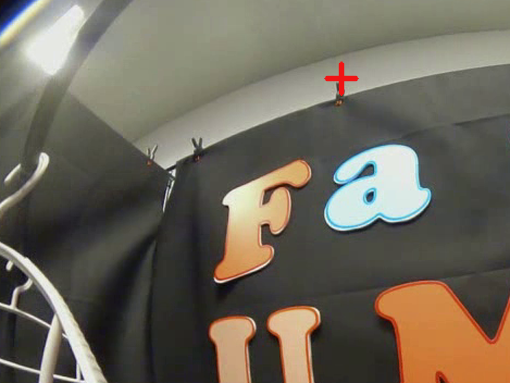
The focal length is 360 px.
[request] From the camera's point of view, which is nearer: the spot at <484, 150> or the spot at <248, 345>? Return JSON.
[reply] {"value": "spot at <484, 150>"}
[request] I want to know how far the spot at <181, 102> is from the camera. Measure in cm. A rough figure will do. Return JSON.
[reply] {"value_cm": 215}
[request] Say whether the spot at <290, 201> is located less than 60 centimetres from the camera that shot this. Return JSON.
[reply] {"value": false}
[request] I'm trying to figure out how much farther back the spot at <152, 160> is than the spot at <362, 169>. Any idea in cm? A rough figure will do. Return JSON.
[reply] {"value_cm": 46}
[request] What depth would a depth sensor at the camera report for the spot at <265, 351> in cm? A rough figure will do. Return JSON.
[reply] {"value_cm": 67}
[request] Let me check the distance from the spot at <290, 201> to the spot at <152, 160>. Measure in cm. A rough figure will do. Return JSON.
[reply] {"value_cm": 62}
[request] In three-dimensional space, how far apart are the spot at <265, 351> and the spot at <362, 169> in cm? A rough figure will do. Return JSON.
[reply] {"value_cm": 50}
